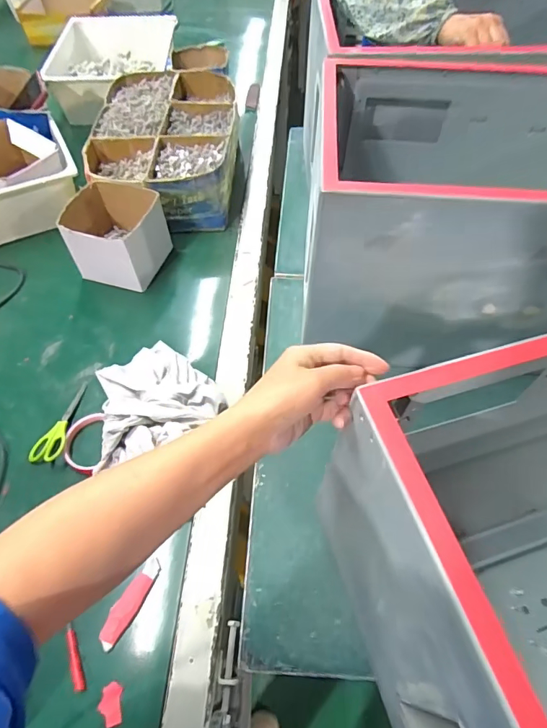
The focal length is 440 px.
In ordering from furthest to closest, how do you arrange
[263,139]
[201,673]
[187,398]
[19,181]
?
[263,139] > [19,181] > [187,398] > [201,673]

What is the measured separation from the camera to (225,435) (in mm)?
292

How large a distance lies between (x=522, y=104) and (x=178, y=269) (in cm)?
60.4

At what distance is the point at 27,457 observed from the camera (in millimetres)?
622

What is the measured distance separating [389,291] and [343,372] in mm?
279

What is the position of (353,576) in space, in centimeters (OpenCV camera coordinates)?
(8.5, 22.3, 46.5)

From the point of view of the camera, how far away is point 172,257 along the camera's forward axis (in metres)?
0.848

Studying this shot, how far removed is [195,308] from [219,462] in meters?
0.519

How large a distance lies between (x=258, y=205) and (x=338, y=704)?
3.734ft

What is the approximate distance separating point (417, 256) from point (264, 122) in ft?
2.529

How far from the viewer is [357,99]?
25.88 inches

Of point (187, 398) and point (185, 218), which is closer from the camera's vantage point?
point (187, 398)

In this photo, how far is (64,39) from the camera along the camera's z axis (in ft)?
3.855

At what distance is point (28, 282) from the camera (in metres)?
0.810

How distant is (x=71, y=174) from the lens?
83.9 cm

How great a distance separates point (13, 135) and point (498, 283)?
36.24 inches

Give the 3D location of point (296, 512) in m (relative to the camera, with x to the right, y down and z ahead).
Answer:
(0.031, 0.196, 0.582)

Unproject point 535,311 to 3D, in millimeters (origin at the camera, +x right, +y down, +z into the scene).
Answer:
(348, -71, 588)

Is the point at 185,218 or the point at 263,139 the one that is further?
the point at 263,139

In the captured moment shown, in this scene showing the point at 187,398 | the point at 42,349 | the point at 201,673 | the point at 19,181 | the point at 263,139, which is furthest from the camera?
the point at 263,139

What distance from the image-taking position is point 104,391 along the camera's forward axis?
2.232ft

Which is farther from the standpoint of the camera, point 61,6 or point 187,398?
point 61,6

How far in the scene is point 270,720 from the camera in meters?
1.018
